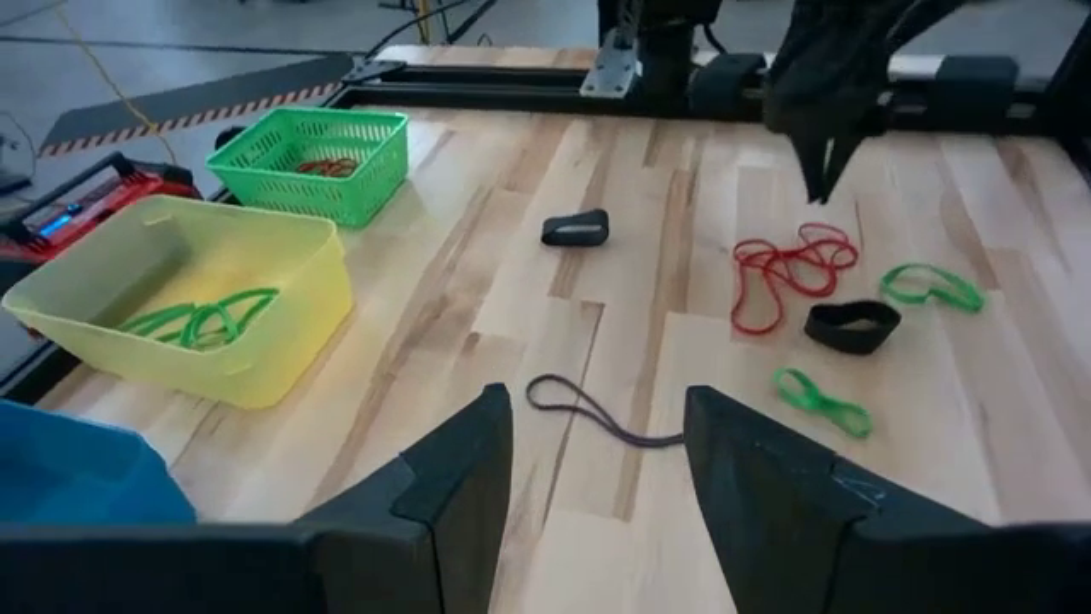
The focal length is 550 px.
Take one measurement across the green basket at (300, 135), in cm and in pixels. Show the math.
Real size ≈ 16.7 cm
Opposite edges: (208, 160), (406, 171)
Apparent size = √((406 − 208)² + (171 − 160)²) = 198 px
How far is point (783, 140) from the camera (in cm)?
52.8
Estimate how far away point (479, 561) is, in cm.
7.9
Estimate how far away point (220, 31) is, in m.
3.538
